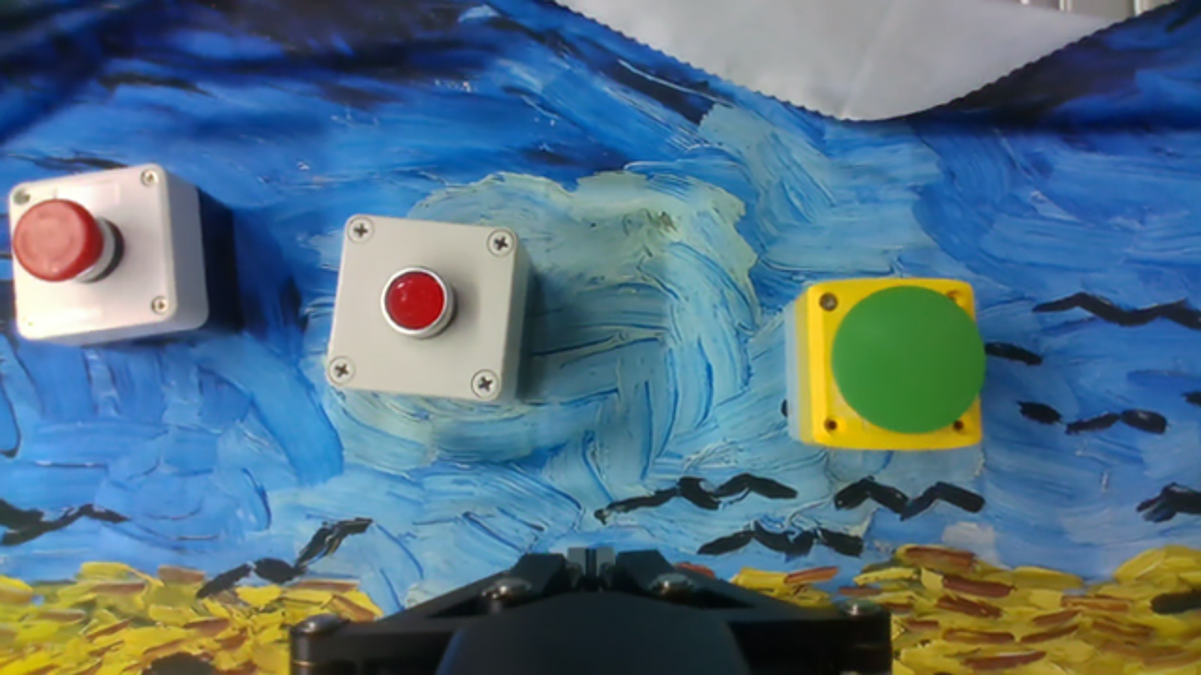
When carrying the green cap seen at (907,359) past obstacles, does the arm need less clearance than with the red cap seen at (57,237)?
A) no
B) yes

A)

In a left-right mirrored copy of the photo, which side of the green cap seen at (907,359) is the red cap seen at (57,237) on, right or left?
A) left
B) right

B)

Would the red cap seen at (57,237) fit inside a box that only just holds the green cap seen at (907,359)?
A) yes
B) no

A)

From the camera's view, would pushing the green cap seen at (907,359) on its right side make it slide toward the red cap seen at (57,237)?
A) no
B) yes

B)

Starting a slow downward pan at the top of the picture, which would a viewer see before the other: the green cap seen at (907,359) or the red cap seen at (57,237)?
A) the green cap
B) the red cap

B)

